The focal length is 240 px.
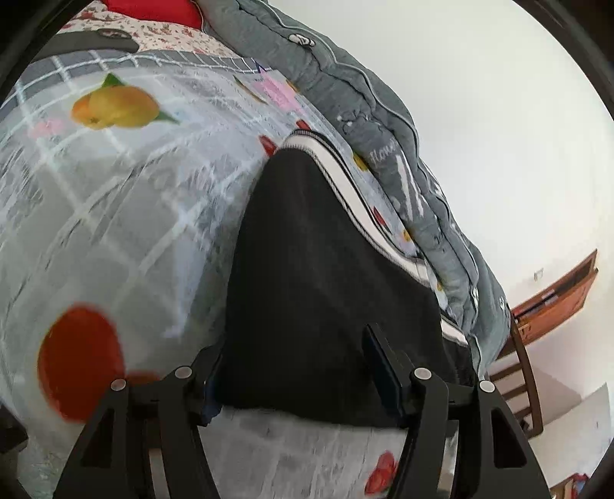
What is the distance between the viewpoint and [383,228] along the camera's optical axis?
18.83 inches

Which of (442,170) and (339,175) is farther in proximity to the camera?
(442,170)

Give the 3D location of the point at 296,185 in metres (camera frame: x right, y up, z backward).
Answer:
(-0.006, 0.055, -0.159)

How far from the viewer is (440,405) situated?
0.055 meters

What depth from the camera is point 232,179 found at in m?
0.145

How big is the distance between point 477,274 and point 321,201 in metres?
0.777

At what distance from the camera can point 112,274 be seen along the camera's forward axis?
0.068 m

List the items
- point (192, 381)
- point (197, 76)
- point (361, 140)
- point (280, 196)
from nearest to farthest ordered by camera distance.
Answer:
point (192, 381) → point (280, 196) → point (197, 76) → point (361, 140)

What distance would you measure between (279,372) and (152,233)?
8.0cm

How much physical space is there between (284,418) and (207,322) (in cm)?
6.2

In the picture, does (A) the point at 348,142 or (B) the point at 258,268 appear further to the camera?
(A) the point at 348,142

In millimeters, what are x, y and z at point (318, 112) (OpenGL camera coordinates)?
(30, 344, -453)

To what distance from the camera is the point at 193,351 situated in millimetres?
86

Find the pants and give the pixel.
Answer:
[326,291]

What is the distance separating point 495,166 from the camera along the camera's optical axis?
2.181 feet

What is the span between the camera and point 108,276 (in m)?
0.066

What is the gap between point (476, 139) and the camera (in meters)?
0.628

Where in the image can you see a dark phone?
[96, 42]

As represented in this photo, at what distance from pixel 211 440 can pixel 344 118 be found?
599 mm
